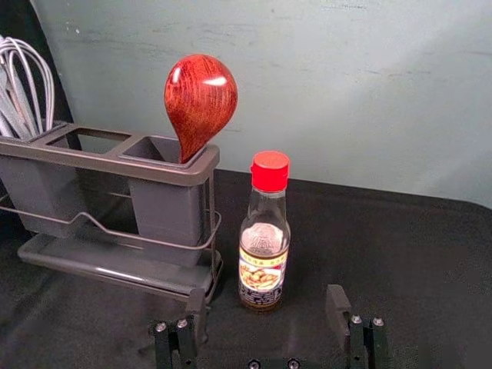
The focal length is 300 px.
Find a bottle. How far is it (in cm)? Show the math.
Position in the image: (263, 262)
Endpoints: (241, 226), (290, 232)
Apparent span = √((290 - 241)² + (232 - 226)²) = 49 px
Physical span ≈ 4.3 cm
Distance = focal length · physical span / apparent span = 300 · 4.3 / 49 = 26.3 cm
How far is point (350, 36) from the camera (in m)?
0.667
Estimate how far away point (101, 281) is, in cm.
33.6
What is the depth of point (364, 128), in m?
0.770
